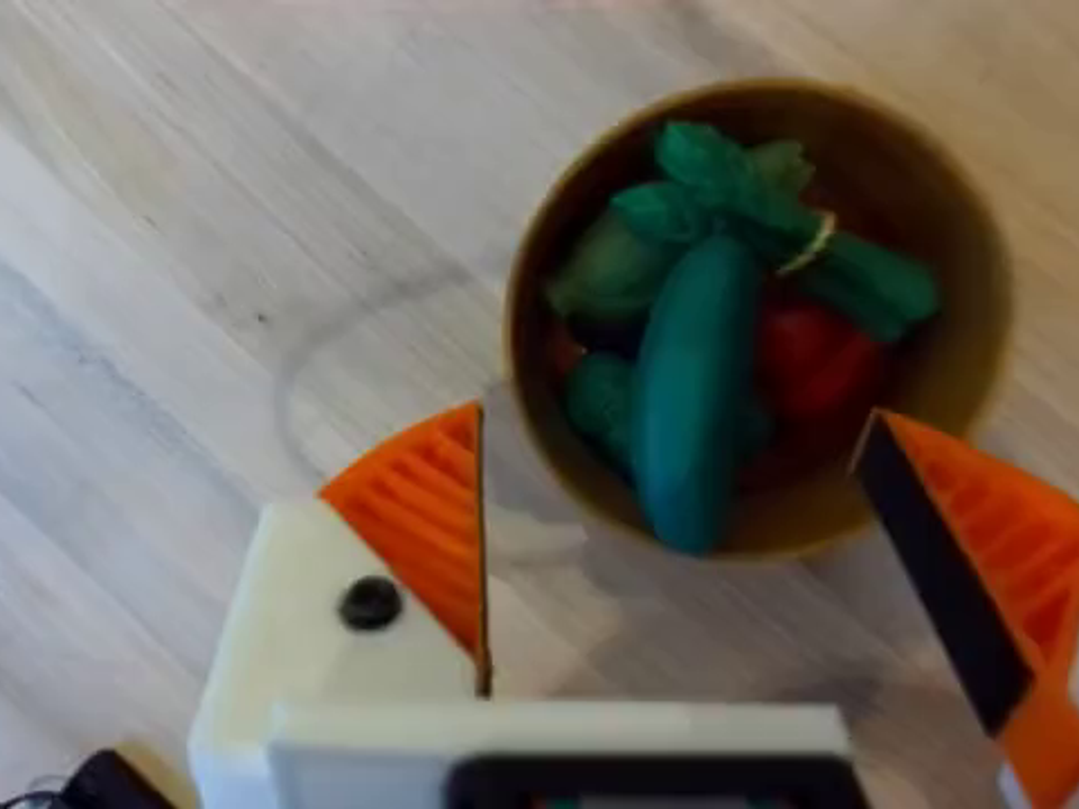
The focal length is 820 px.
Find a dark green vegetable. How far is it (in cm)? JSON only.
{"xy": [695, 403], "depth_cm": 21.5}
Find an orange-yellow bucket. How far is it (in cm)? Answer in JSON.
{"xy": [972, 268], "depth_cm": 23.5}
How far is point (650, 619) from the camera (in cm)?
34.7
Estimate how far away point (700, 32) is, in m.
0.318
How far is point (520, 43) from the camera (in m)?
0.331
